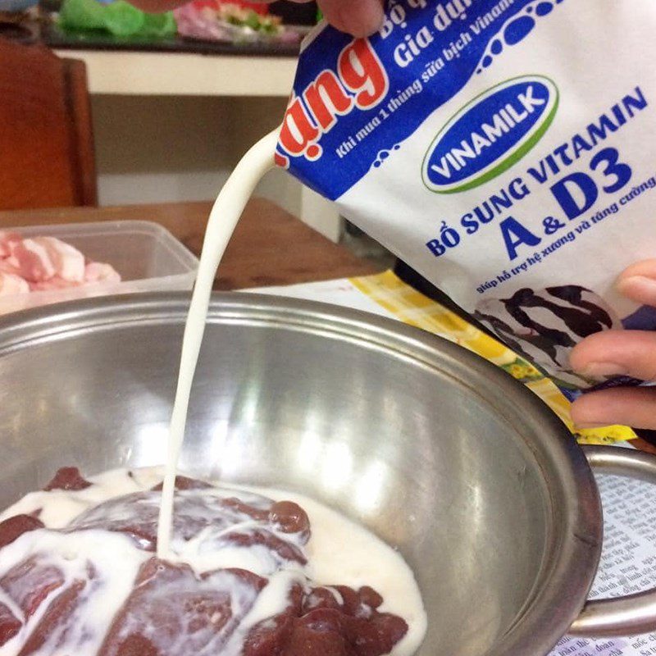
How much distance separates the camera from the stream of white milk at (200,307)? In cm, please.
I'd say 39.4 cm.
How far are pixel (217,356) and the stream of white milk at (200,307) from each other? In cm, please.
Approximately 4.0 cm.
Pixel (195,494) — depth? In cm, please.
41.2 cm.
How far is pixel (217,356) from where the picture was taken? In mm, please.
Pixel (217,356) sits about 429 mm away.
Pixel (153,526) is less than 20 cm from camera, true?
no
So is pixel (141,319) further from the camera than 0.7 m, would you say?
no
